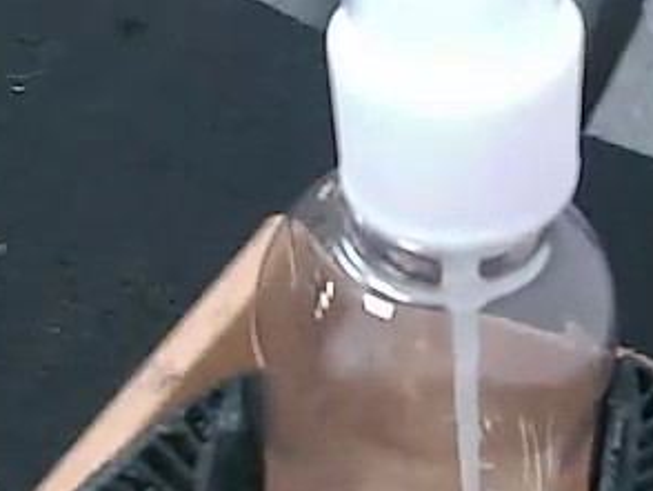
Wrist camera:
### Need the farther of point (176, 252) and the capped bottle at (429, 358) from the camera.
point (176, 252)

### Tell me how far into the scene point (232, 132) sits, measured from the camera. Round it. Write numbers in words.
twenty-six centimetres

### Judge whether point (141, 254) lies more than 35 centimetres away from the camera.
no

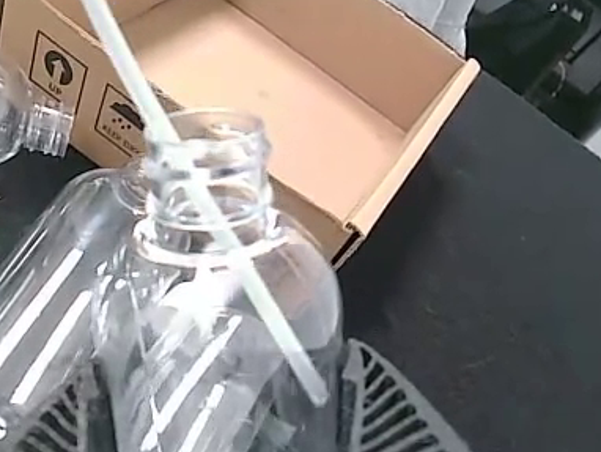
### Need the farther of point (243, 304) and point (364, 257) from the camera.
point (364, 257)

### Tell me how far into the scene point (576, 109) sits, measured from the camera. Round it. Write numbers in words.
one hundred fifty-three centimetres

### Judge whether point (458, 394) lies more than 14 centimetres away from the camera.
yes

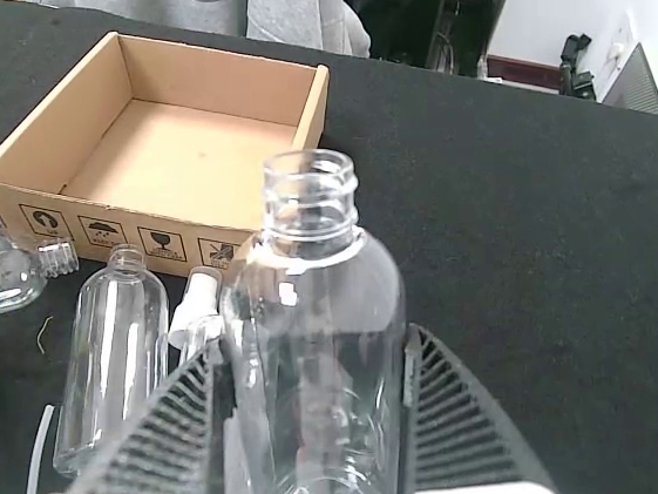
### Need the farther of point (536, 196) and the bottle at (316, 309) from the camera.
point (536, 196)

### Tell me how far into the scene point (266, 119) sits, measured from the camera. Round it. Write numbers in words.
thirty-nine centimetres

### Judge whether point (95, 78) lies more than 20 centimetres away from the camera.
yes

